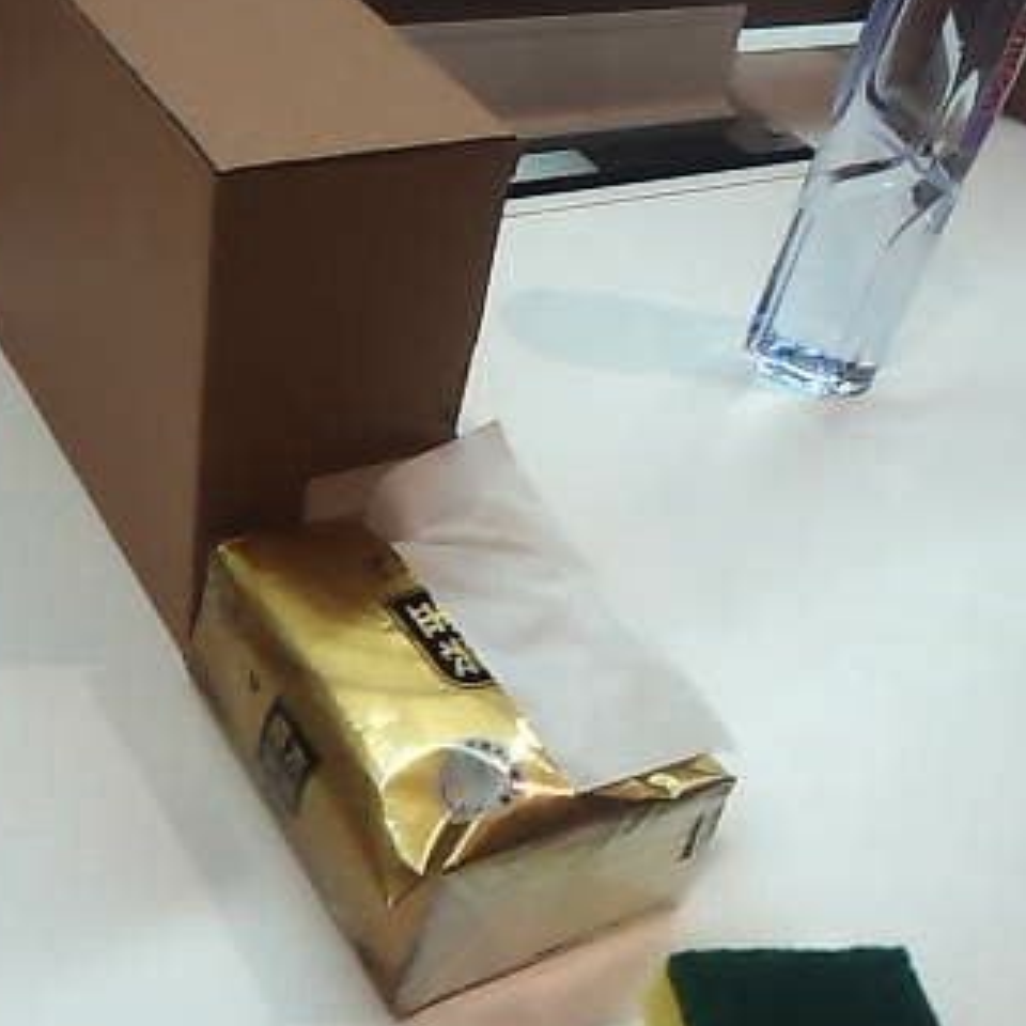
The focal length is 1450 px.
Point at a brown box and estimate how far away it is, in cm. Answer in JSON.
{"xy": [238, 197], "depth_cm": 36.3}
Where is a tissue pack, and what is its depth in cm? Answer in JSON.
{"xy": [450, 848], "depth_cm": 35.6}
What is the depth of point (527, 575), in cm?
43.3
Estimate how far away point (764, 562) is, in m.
0.558
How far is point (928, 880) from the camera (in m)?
0.449
